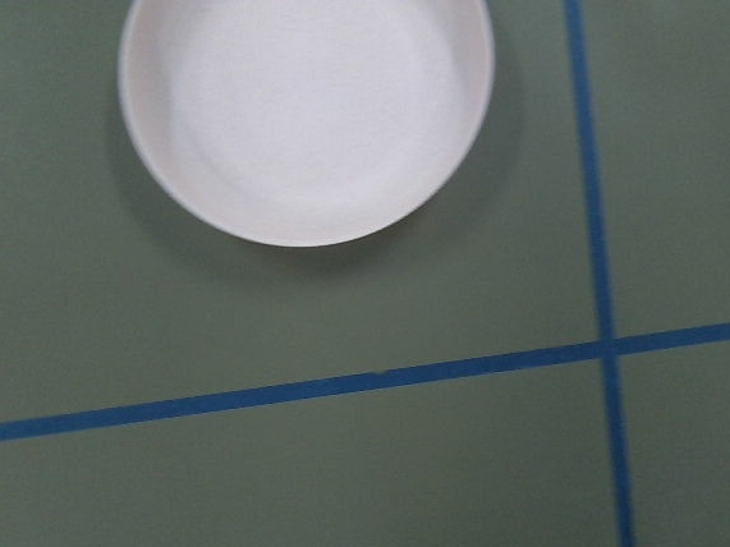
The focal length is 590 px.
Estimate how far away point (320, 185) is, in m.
0.344
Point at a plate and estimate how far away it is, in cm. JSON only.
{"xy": [301, 122], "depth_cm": 34.6}
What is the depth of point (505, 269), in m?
0.352
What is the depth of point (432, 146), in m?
0.348
